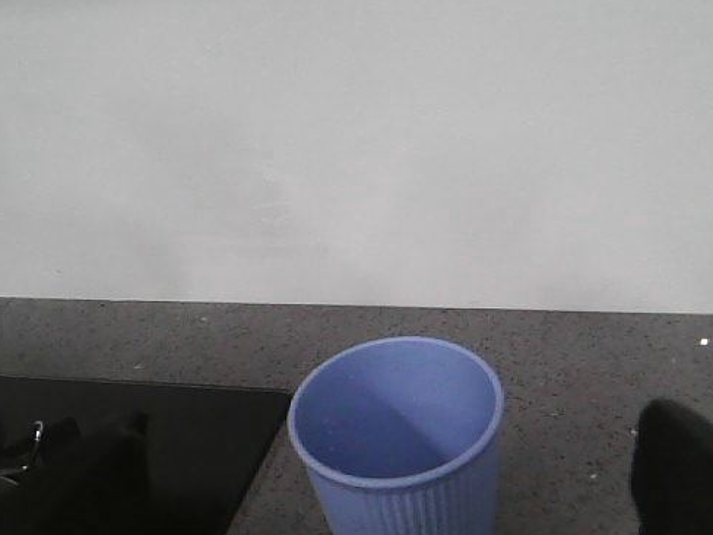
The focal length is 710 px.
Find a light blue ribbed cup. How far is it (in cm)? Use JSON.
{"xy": [395, 424], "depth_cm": 32.1}
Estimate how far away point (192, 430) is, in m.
0.430
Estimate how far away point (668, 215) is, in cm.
45.1
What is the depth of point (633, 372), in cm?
43.6
